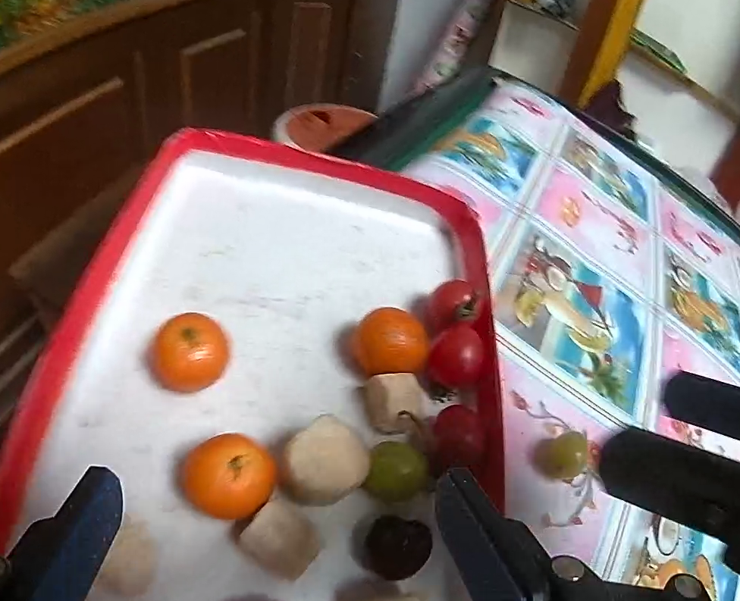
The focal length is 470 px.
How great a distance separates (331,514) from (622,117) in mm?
1562

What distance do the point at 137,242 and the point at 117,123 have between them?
78.3 centimetres

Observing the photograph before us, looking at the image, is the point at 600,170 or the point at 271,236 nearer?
the point at 271,236

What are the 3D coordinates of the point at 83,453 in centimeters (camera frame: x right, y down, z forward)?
(-11.9, 6.4, 16.2)

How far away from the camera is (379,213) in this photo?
1.025 feet

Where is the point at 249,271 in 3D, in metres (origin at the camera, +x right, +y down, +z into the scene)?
(-0.066, -0.016, 0.249)

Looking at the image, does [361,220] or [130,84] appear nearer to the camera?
[361,220]

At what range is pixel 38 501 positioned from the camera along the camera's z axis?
0.141 m

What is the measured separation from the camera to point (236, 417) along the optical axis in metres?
0.196

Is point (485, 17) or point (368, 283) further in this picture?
point (485, 17)

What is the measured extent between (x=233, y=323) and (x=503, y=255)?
0.200 m

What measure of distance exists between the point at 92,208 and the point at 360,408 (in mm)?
667

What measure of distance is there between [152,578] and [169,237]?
184mm

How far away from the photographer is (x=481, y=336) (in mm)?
244

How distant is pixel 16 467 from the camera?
0.130 meters

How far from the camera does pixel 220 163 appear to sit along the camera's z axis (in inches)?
11.33

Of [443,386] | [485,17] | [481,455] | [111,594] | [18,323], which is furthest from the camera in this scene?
[485,17]

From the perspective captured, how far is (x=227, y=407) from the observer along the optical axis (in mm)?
197

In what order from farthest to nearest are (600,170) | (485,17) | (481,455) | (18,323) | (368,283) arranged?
1. (485,17)
2. (18,323)
3. (600,170)
4. (368,283)
5. (481,455)

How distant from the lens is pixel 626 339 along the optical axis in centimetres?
31.3

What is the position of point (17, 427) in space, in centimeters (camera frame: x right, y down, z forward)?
(-13.0, 4.6, 13.3)

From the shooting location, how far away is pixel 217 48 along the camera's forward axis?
990mm

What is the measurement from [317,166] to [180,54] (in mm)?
843
